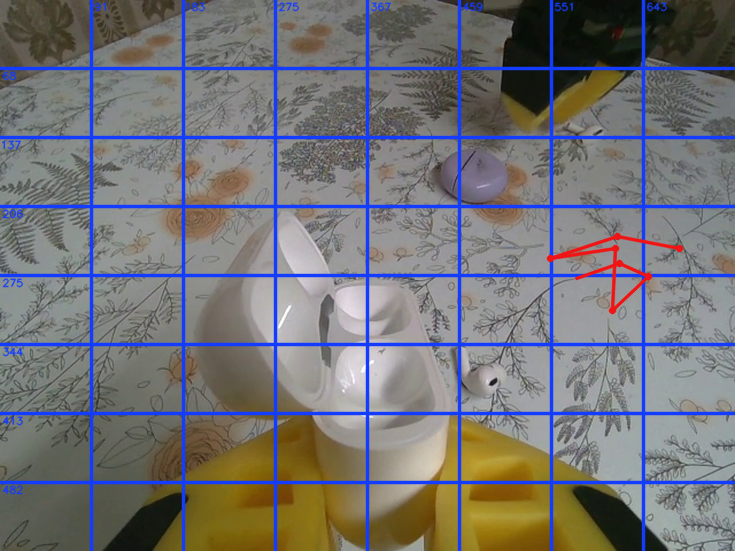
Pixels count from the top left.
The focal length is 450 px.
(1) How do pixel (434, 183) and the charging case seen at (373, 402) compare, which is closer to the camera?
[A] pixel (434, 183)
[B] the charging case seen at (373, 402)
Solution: B
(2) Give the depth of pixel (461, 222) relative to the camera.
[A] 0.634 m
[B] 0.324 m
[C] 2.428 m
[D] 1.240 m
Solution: B
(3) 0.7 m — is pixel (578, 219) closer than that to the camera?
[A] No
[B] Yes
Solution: B
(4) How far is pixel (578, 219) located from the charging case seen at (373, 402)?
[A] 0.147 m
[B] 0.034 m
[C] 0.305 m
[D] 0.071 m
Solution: C
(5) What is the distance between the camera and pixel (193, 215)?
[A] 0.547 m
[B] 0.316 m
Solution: B
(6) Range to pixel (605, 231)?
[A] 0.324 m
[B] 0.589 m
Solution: A
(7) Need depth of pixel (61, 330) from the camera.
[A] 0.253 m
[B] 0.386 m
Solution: A
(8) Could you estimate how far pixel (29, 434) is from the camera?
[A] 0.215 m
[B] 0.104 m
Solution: A
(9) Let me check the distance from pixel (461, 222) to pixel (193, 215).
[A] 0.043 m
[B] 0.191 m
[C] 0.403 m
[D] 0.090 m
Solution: B
